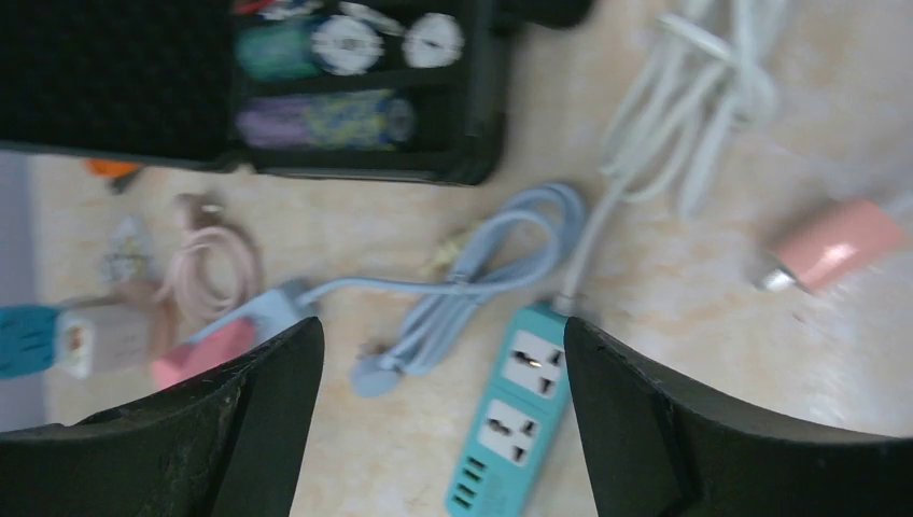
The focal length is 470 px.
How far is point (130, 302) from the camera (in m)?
0.490
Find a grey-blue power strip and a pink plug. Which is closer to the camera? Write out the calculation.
Grey-blue power strip: pixel (524, 399), depth ≈ 29.1 cm
Pink plug: pixel (854, 234), depth ≈ 20.5 cm
Comparison: 20.5 < 29.1
Closer: pink plug
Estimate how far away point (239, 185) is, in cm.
45.1
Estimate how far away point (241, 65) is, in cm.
35.0
